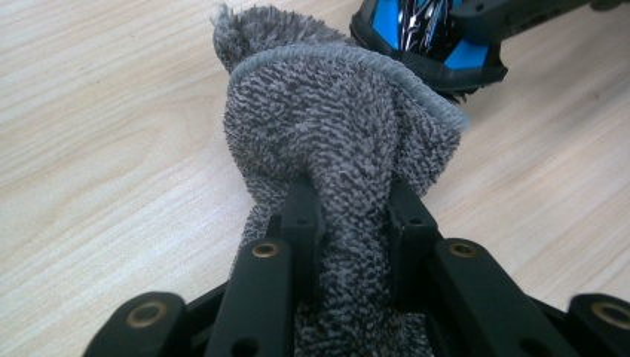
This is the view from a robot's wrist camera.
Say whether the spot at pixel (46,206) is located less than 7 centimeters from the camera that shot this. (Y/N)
N
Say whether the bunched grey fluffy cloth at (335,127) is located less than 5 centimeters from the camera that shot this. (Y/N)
N
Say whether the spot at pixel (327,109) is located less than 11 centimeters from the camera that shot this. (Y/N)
Y
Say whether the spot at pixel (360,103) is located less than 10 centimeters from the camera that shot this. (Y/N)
Y
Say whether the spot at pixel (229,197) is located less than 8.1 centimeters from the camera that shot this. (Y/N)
N
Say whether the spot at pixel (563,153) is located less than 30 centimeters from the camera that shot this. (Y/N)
Y
